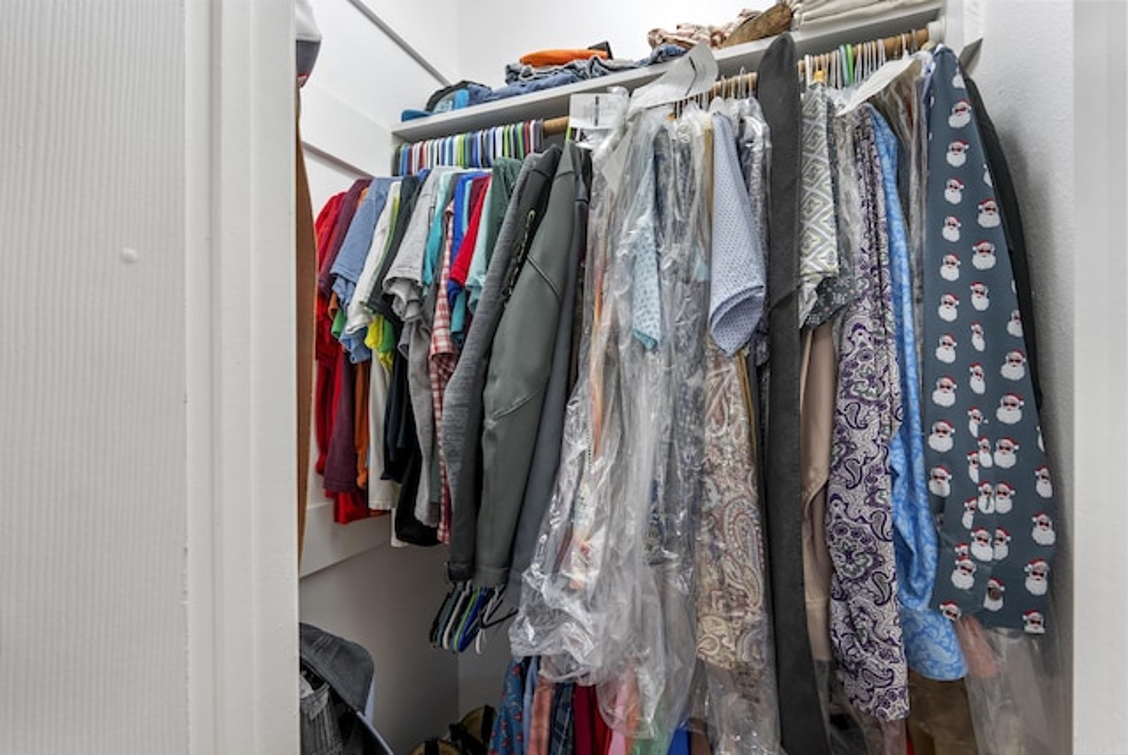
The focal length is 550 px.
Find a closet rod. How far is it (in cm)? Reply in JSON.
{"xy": [885, 43], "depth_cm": 92.5}
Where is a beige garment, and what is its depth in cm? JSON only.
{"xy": [816, 475], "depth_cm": 70.7}
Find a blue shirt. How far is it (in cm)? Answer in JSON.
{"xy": [910, 459], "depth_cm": 69.7}
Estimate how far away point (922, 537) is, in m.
0.677
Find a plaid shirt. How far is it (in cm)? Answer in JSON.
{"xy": [441, 364], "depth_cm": 95.7}
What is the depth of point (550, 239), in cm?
85.5
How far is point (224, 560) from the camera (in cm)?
45.3
